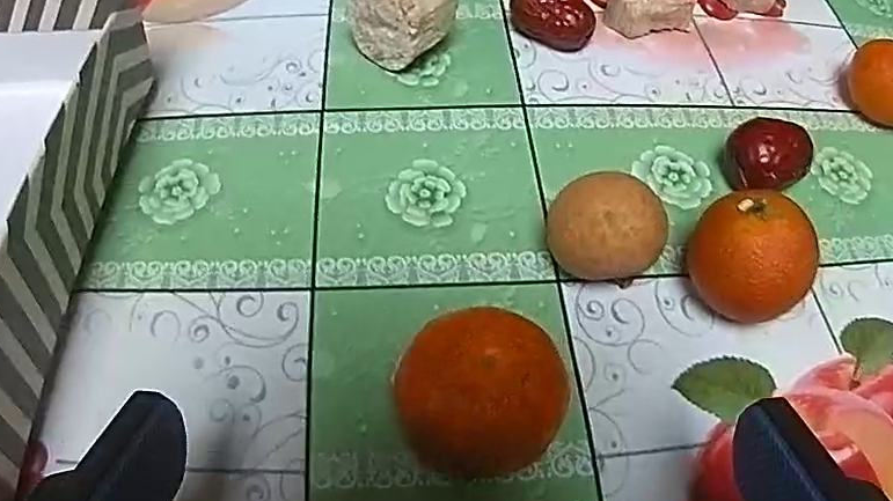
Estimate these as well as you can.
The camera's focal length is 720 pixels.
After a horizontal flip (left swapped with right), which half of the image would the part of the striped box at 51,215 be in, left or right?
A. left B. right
B. right
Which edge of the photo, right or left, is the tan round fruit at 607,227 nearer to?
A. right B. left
A. right
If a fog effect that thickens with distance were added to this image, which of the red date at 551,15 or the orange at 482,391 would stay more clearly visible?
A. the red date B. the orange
B. the orange
